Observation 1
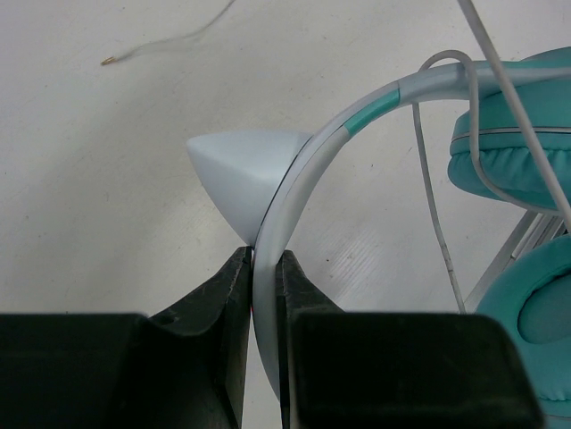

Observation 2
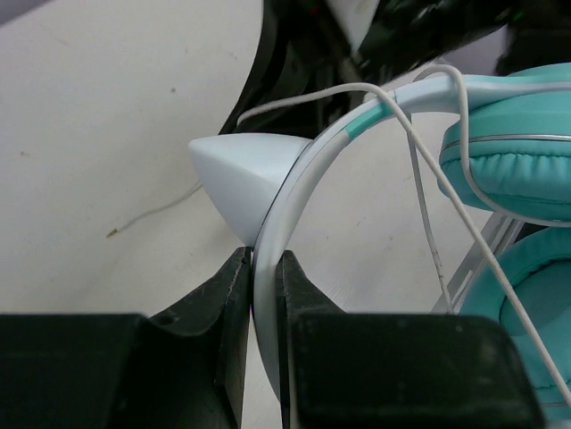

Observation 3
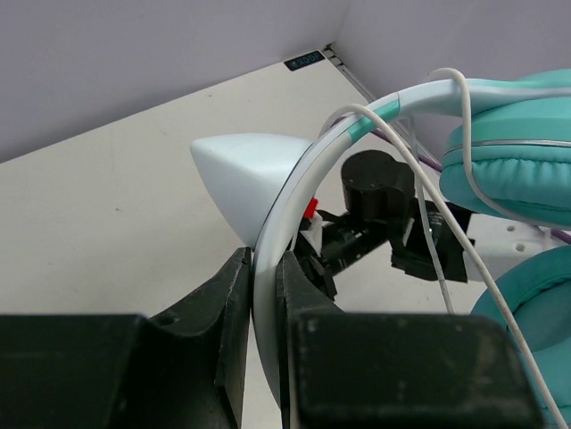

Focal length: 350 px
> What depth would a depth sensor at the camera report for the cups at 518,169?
12.6 cm
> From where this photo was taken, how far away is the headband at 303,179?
12.7 cm
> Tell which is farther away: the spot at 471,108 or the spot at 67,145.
the spot at 67,145
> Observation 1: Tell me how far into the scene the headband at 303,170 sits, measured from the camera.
12.5 cm
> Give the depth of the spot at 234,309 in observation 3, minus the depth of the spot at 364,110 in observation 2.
-3.8 cm
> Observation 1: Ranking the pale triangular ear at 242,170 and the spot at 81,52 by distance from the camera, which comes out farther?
the spot at 81,52
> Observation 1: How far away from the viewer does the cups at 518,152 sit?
12.4 cm
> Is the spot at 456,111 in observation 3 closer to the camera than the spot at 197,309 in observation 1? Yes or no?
no
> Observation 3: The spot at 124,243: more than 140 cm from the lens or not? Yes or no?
no
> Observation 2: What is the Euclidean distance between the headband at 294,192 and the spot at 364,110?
4.0 cm
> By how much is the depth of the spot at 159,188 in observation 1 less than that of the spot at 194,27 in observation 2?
22.6 cm
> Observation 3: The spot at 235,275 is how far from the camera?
11.2 cm
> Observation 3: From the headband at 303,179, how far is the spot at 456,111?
6.7 cm
